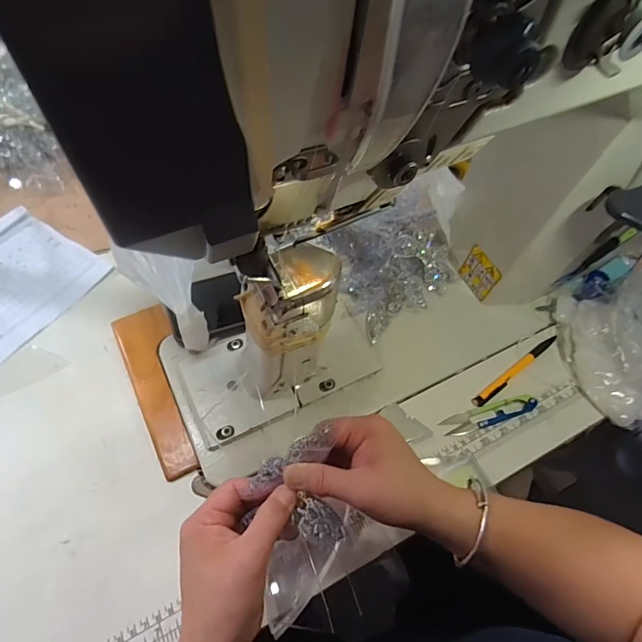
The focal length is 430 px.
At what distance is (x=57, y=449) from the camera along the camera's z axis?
0.43 meters

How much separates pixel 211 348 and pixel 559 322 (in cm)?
40.4

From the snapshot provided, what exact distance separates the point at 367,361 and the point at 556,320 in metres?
0.24

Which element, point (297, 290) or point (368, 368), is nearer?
point (297, 290)

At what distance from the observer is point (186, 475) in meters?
0.41

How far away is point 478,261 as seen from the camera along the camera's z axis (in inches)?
19.94

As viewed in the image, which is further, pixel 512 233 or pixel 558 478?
pixel 558 478

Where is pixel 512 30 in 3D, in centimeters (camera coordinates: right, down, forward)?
(6.2, -9.4, 14.1)

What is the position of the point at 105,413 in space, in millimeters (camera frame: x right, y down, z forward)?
(-228, 97, 457)

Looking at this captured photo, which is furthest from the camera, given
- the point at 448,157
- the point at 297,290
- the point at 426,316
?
the point at 426,316

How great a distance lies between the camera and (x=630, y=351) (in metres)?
0.43

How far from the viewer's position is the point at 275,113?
15.1cm

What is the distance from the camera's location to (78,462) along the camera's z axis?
1.393ft

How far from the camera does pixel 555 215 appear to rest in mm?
391

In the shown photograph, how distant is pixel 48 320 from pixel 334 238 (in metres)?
0.36

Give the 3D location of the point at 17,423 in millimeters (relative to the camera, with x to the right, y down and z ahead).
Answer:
(-316, 107, 449)

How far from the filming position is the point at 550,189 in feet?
1.26

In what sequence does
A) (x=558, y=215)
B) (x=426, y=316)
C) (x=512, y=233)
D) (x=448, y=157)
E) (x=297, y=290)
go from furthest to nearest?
1. (x=426, y=316)
2. (x=512, y=233)
3. (x=558, y=215)
4. (x=297, y=290)
5. (x=448, y=157)

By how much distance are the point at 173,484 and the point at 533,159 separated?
0.45 m

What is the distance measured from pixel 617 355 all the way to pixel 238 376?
394mm

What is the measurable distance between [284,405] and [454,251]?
0.929 ft

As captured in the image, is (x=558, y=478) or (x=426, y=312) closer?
(x=426, y=312)

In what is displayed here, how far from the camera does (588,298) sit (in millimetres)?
510
